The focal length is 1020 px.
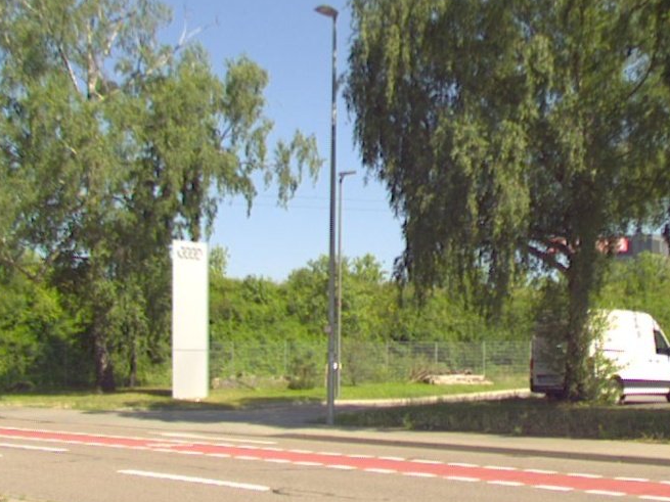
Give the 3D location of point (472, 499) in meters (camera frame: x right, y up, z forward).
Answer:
(1.52, -2.66, 11.03)

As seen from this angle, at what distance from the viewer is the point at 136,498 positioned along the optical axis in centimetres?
1062

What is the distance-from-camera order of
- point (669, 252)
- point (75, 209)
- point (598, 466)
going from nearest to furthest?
point (598, 466) < point (669, 252) < point (75, 209)

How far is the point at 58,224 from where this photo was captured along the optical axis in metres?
36.3

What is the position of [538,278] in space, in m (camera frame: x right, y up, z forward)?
(5.04, -0.67, 25.05)

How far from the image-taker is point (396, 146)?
23.4 meters

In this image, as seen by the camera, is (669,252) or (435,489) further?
(669,252)

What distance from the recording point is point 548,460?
1809cm

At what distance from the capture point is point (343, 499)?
1078cm

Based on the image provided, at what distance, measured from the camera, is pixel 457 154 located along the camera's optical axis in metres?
21.5

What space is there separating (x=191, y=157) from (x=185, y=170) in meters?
0.51

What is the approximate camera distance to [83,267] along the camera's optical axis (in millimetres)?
41573

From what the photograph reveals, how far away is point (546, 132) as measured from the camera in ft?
71.2

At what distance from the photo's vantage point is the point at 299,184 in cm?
3924

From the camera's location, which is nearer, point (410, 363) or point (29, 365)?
point (29, 365)

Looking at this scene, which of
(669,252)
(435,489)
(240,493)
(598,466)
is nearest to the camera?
(240,493)

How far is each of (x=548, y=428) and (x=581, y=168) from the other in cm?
546

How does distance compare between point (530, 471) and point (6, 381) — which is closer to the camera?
point (530, 471)

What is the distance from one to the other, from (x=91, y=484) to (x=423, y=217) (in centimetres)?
1197

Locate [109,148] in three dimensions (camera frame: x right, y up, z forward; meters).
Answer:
(-7.79, 3.41, 36.23)

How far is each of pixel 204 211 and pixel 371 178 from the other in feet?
62.2

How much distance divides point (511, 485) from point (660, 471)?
157 inches

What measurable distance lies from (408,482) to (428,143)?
12452mm
